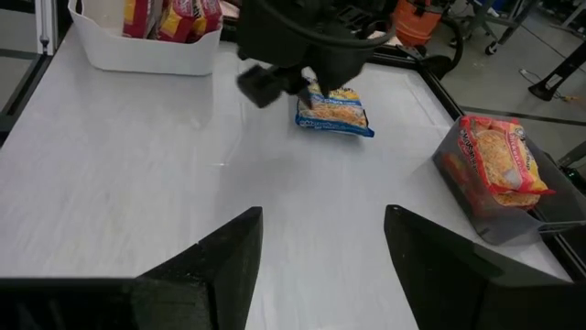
To have my jaws aim straight at the white tray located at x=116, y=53, which way in my camera view: up or down? -> Up
How much lateral travel brings the tool tip in line with the white tray? -> Left: 0.262 m
Along the gripper's pointing direction, how far is the fingertip plane from the packet located at x=336, y=115? -> About 0.368 m
Does the extended centerline of the gripper come within 0.03 m of the packet located at x=336, y=115? -> Nope
How far forward is the white tray, measured from the fingertips along where the gripper points? -> About 0.345 m
